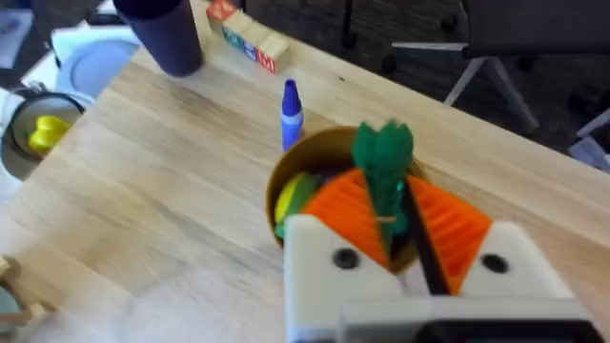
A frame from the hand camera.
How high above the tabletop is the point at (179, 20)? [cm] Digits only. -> 8.1
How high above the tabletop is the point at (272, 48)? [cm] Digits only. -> 3.0
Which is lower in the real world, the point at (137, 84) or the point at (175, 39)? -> point at (137, 84)
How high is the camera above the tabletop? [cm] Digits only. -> 36.6
